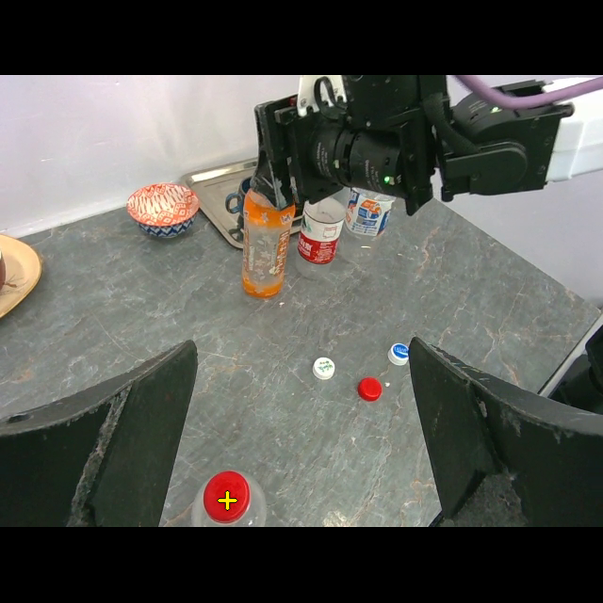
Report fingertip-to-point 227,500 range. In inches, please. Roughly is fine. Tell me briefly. Estimated at 6 inches.
